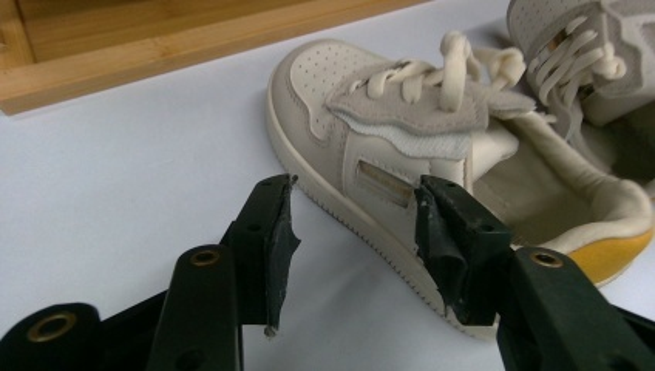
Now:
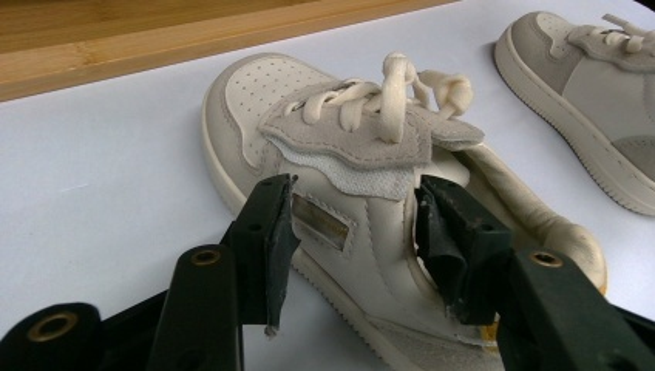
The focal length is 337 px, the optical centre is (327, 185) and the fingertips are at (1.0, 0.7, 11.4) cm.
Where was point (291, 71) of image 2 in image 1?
[347, 55]
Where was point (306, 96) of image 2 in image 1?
[366, 75]
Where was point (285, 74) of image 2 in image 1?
[342, 58]
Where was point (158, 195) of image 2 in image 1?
[231, 169]
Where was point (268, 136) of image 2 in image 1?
[334, 111]
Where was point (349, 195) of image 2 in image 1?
[413, 158]
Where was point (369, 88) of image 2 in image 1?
[424, 66]
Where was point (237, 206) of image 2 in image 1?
[303, 176]
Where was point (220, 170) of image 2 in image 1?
[287, 145]
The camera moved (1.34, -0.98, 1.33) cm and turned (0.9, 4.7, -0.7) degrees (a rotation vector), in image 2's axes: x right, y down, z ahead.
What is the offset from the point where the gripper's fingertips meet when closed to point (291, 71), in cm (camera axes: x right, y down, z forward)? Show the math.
Same point in image 1: (347, 55)
Lens distortion: small
Without the rotation = (347, 55) rotated by (-0.9, -4.7, 0.7) degrees = (321, 61)
Parallax in x = 321 - 291 = 30 px
Pixels from centre = 321 - 327 = -6 px
Depth = (focal length * move right - pixels from centre * move ahead) / parallax = (337 * 1.34 - (-6) * 1.33) / 30 = (451.58 - (-7.98)) / 30 = 459.56 / 30 = 15.3 cm
Right of the camera = (x - centre x) * depth / focal length = (291 - 327) * 15.3 / 337 = -1.6 cm
Down from the camera = (y - centre y) * depth / focal length = (71 - 185) * 15.3 / 337 = -5.2 cm
From the fingertips = (right, down, depth) - fingertips = (-1.6, -5.2, 15.3) - (1.0, 0.7, 11.4) = (-2.6, -5.9, 3.9) cm
Is that point where the fingertips would close? no
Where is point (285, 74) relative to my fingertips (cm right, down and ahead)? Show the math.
Same point in image 1: (342, 58)
Lens distortion: small
Without the rotation = (342, 58) rotated by (-0.9, -4.7, 0.7) degrees = (316, 64)
Parallax in x = 316 - 285 = 31 px
Pixels from centre = 316 - 327 = -11 px
Depth = (focal length * move right - pixels from centre * move ahead) / parallax = (337 * 1.34 - (-11) * 1.33) / 31 = (451.58 - (-14.63)) / 31 = 466.21 / 31 = 15.0 cm
Right of the camera = (x - centre x) * depth / focal length = (285 - 327) * 15.0 / 337 = -1.9 cm
Down from the camera = (y - centre y) * depth / focal length = (74 - 185) * 15.0 / 337 = -4.9 cm
From the fingertips = (right, down, depth) - fingertips = (-1.9, -4.9, 15.0) - (1.0, 0.7, 11.4) = (-2.9, -5.6, 3.6) cm
Is that point where the fingertips would close? no
